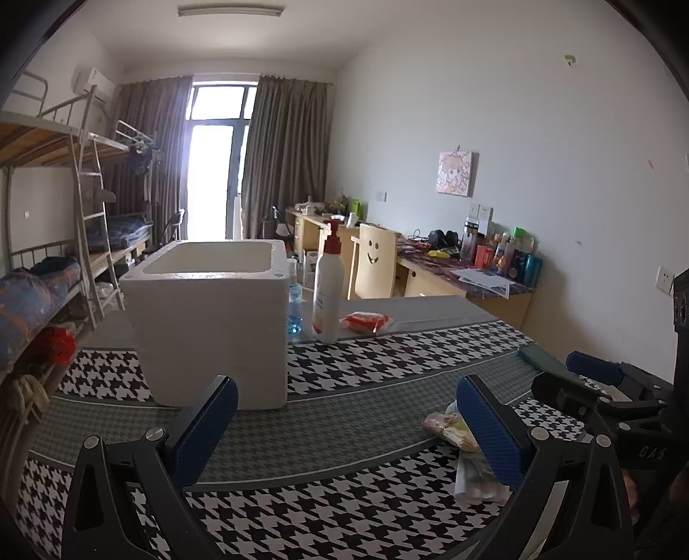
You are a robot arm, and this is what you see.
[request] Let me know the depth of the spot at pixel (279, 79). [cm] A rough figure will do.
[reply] Roughly 268 cm from the viewpoint.
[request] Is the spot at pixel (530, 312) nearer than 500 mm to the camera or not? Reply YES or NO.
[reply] NO
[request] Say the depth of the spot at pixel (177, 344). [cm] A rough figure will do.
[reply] The camera is 22 cm from the spot at pixel (177, 344).
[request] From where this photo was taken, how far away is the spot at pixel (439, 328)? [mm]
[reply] Looks like 535 mm.
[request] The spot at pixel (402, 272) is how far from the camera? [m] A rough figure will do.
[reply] Depth: 1.27 m.
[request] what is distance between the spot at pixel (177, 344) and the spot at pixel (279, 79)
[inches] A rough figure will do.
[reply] Approximately 161 in.
